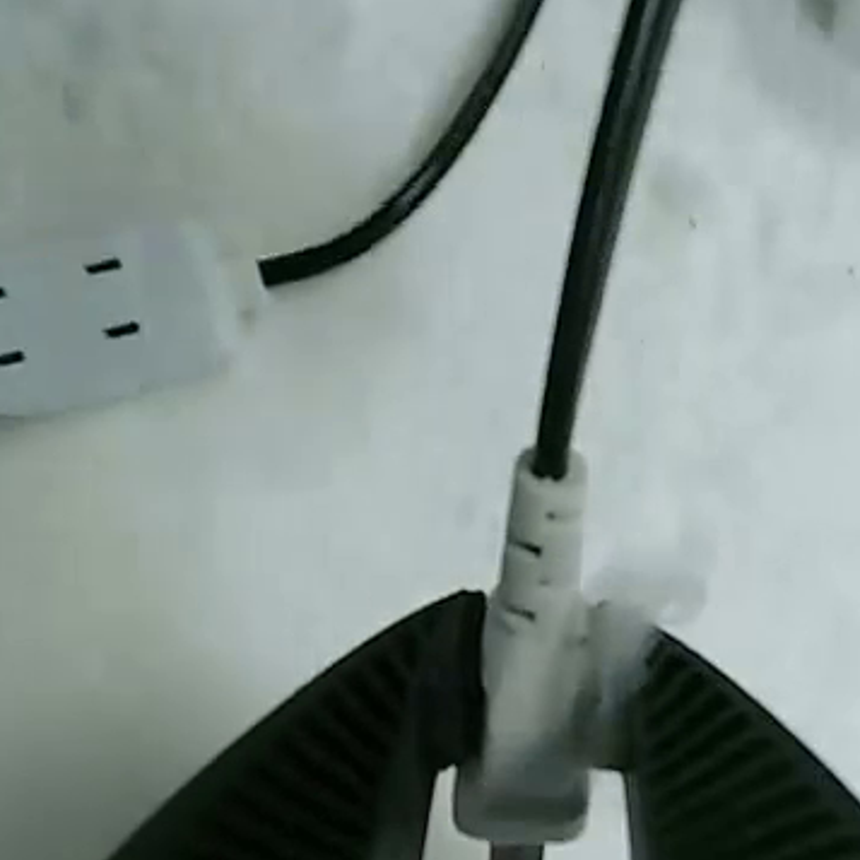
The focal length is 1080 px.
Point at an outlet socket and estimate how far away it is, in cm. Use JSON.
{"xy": [95, 316], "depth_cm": 21.2}
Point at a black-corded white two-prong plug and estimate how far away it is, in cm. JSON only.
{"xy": [528, 738], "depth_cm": 12.7}
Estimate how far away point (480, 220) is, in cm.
21.2
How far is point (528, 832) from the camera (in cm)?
13.2
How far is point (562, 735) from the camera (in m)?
0.128
